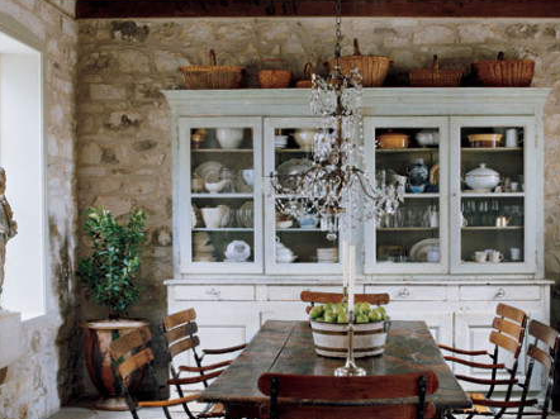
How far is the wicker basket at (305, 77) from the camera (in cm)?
629.7
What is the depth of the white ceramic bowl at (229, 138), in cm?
632.4
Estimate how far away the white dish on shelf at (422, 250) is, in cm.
637.1
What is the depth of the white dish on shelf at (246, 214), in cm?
639.1
